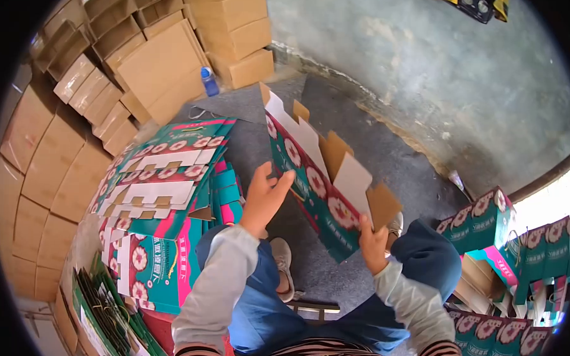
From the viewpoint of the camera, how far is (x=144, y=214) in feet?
1.63

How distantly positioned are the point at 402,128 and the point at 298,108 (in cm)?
78.3

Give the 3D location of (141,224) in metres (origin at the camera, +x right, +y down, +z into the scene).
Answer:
(-0.459, 0.138, 0.488)

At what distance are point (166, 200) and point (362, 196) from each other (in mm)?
540

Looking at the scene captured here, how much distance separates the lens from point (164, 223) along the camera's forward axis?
1.550 feet

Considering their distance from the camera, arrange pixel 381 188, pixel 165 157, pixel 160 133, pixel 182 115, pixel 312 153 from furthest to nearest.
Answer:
pixel 182 115 > pixel 160 133 > pixel 165 157 > pixel 312 153 > pixel 381 188

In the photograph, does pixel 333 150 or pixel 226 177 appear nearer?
pixel 333 150

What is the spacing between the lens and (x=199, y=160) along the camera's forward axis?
2.140 ft

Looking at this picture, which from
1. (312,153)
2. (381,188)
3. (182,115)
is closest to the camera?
(381,188)

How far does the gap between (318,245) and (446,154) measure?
848 mm

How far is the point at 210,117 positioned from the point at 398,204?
3.228ft

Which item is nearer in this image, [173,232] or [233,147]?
[173,232]

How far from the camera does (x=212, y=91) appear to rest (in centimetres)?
100.4

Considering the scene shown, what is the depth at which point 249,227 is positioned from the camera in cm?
28.1

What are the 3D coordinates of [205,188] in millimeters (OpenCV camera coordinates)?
(-255, 30, 587)

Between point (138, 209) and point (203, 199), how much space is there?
24.7 centimetres

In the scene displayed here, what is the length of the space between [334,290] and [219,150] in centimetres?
69.9

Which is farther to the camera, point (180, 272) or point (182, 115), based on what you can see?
point (182, 115)

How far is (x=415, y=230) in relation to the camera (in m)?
0.51

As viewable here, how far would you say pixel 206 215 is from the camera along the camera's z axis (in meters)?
0.57

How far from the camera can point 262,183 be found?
0.32m

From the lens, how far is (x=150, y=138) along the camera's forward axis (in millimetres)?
893

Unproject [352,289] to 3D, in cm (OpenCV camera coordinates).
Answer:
(26.6, 43.7, 64.7)
